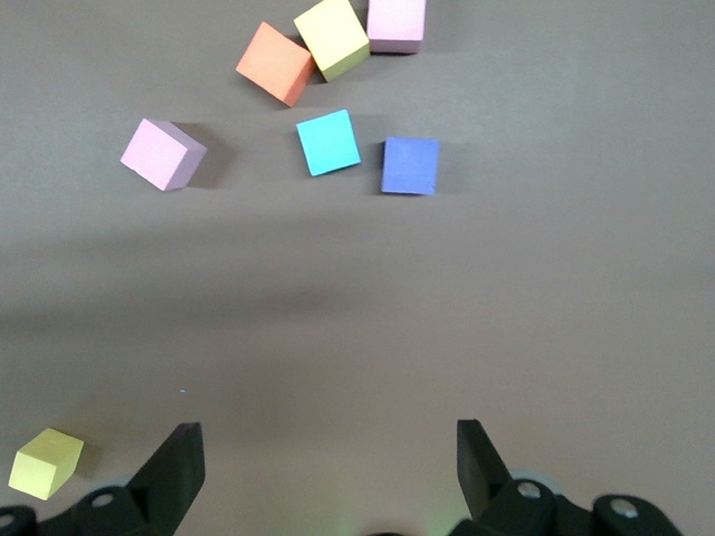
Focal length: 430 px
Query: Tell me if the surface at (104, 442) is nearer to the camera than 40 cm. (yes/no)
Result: no
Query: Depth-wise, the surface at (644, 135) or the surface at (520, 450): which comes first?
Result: Of the surface at (644, 135) and the surface at (520, 450), the lower depth value goes to the surface at (644, 135).
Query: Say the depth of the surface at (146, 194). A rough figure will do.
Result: The depth of the surface at (146, 194) is 57 cm.
